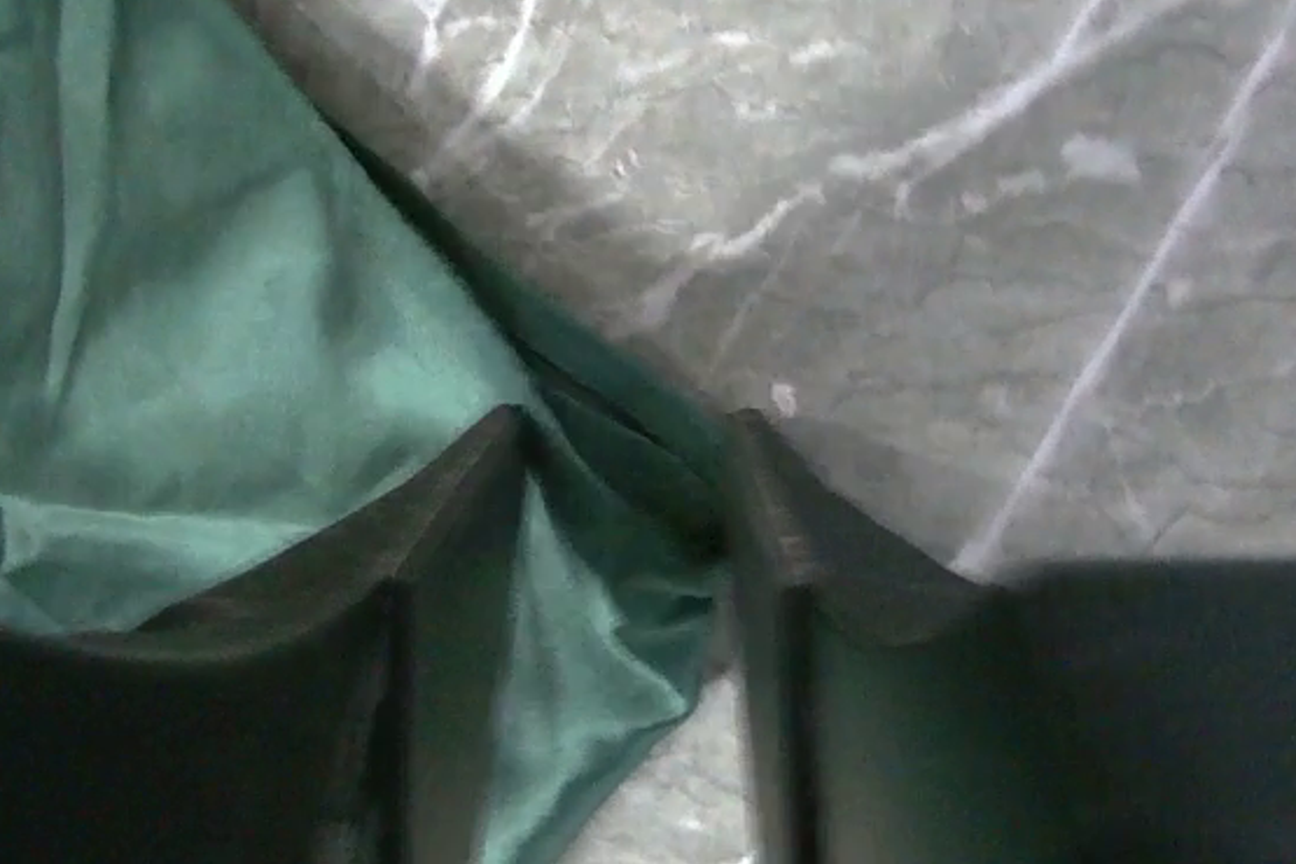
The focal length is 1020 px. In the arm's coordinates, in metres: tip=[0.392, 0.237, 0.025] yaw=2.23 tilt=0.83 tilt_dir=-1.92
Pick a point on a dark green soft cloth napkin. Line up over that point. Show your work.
Dark green soft cloth napkin: pixel (183, 335)
Going straight down, the gripper lands at: (665, 408)
Error right in the image ~ -0.114 m
Error up in the image ~ -0.002 m
Image right, in the arm's axes = (cos(yaw), sin(yaw)) = (cos(2.23), sin(2.23)) = (-0.612, 0.790)
Image up, in the arm's axes = (-sin(yaw), cos(yaw)) = (-0.790, -0.612)
Move = error right * image right + error up * image up = -0.114 * (-0.612, 0.790) + (-0.002) * (-0.790, -0.612) = (0.071, -0.089) m
Target = tip + move = (0.392, 0.237) + (0.071, -0.089) = (0.463, 0.148) m
Distance to move = sqrt(0.071**2 + (-0.089)**2) = 0.114 m
Lined up before the move (within 0.02 m)? 0.114 >= 0.02, so no
